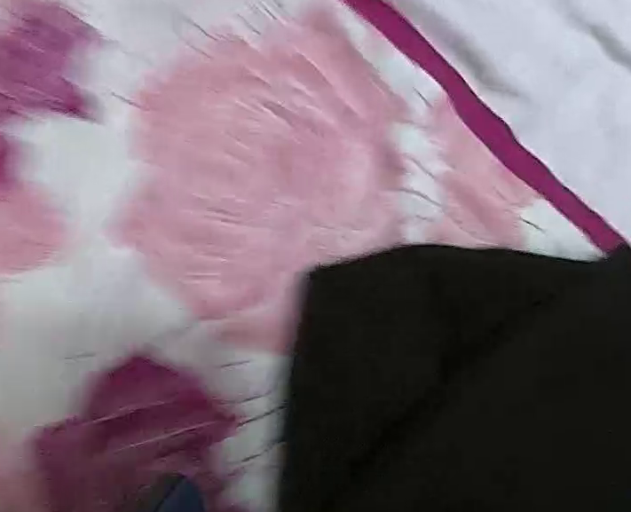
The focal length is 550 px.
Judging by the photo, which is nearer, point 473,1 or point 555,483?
point 555,483

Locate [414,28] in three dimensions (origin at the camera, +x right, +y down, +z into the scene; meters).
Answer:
(0.039, -0.100, 0.221)

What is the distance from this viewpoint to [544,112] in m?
0.23

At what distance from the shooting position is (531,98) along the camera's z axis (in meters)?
0.23

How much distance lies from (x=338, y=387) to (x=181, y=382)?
0.186 feet

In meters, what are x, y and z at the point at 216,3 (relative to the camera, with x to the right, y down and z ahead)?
(-0.045, -0.106, 0.210)

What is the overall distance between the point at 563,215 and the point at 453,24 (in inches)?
3.92

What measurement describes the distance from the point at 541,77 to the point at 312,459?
194mm

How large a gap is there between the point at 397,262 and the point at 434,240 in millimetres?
19

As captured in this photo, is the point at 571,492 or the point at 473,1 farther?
the point at 473,1

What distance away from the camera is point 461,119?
218mm

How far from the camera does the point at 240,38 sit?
208 millimetres

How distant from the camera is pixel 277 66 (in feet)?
0.68

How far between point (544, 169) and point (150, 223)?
0.16m

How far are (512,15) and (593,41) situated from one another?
4.8cm

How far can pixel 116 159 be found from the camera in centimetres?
19.4

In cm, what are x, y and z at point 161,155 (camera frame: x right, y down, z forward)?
(-5.8, -3.8, 19.6)

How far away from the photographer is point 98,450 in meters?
0.18

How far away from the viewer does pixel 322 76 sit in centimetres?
21.1

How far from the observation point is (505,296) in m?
0.20
